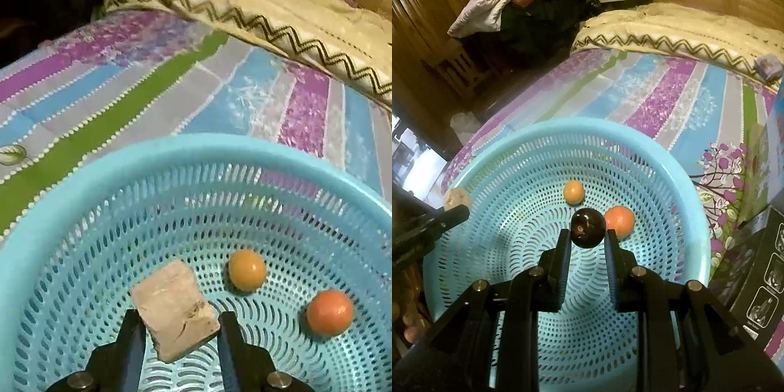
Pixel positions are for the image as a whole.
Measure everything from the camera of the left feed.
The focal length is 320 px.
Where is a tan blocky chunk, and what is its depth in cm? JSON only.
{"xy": [175, 317], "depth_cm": 11.1}
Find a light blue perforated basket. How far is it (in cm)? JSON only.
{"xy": [61, 226], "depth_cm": 16.8}
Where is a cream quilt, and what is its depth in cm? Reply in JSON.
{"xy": [289, 13], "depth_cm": 66.9}
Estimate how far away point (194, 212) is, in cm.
26.1
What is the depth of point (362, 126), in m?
0.54
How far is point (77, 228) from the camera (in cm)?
18.2
